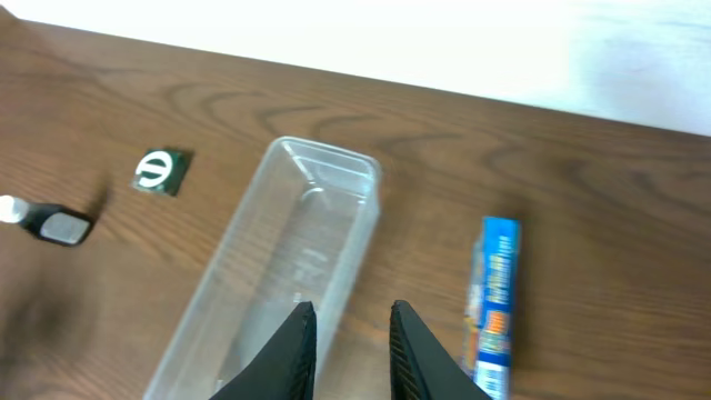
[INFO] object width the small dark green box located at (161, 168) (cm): 6.8
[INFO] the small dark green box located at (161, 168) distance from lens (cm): 51.6
